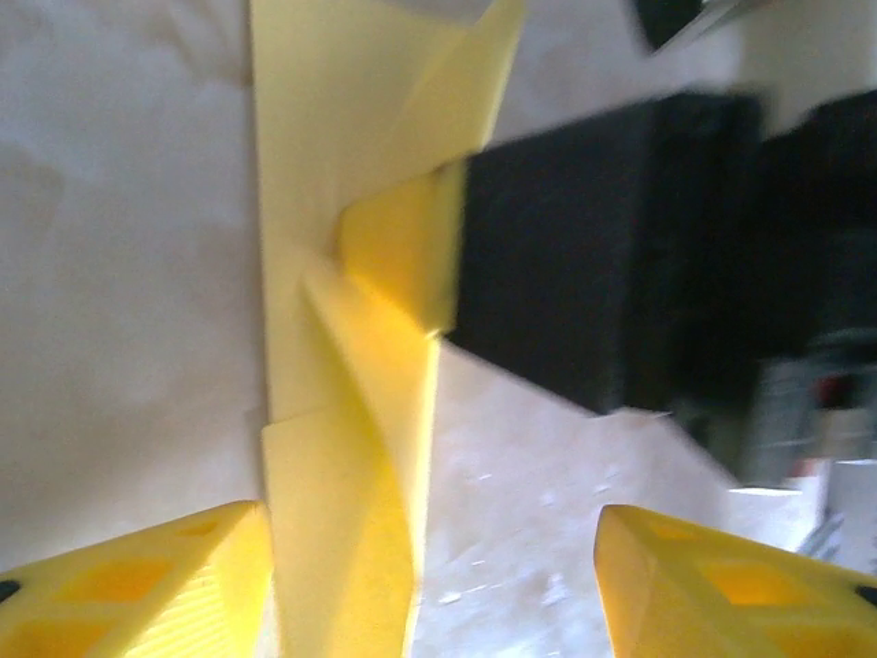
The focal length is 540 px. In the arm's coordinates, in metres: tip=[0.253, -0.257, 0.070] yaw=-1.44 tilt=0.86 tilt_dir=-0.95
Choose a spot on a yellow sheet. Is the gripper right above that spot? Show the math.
Yellow sheet: at (303, 137)
Where the gripper would land: (282, 462)
Gap right in the picture ≈ 0.006 m
Gap up in the picture ≈ 0.077 m
Picture right, in the arm's axes = (cos(yaw), sin(yaw)) = (cos(-1.44), sin(-1.44)) = (0.130, -0.991)
Picture up, in the arm's axes = (-sin(yaw), cos(yaw)) = (0.991, 0.130)
Move = gap right · picture right + gap up · picture up = 0.006 · (0.130, -0.991) + 0.077 · (0.991, 0.130) = (0.077, 0.004) m
Goal = tip + move = (0.253, -0.257) + (0.077, 0.004) = (0.330, -0.253) m
Length of the move = √(0.077² + 0.004²) = 0.077 m
Lined up (within 0.02 m)? 0.077 ≥ 0.02, so no
